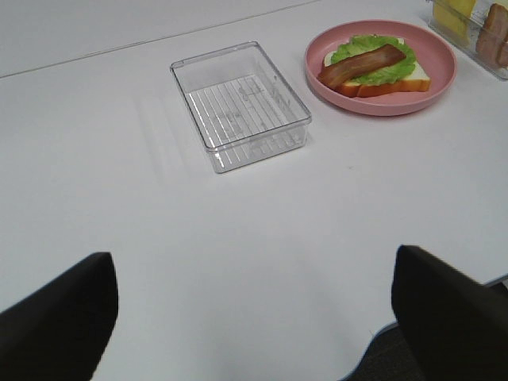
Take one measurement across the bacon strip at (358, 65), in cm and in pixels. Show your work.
Actual size ≈ 12.2 cm
Endpoints: (321, 82), (397, 49)
Size in the image = √((397 - 321)² + (82 - 49)²) = 83 px
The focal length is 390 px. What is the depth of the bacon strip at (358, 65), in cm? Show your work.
Distance = focal length · actual size / size in the image = 390 · 12.2 / 83 = 57.3 cm
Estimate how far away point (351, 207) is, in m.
0.434
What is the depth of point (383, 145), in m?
0.493
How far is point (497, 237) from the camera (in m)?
0.400
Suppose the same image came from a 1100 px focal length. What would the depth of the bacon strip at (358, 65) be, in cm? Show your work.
Distance = focal length · actual size / size in the image = 1100 · 12.2 / 83 = 161.7 cm
